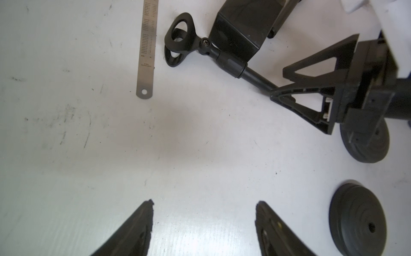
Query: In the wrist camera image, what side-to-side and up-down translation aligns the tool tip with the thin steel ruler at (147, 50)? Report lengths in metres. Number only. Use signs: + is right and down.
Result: -0.078, -0.088
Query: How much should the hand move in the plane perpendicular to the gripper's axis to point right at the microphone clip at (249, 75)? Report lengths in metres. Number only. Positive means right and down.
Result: 0.065, -0.058
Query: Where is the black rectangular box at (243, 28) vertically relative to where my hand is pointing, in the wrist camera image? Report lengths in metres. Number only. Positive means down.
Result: -0.112
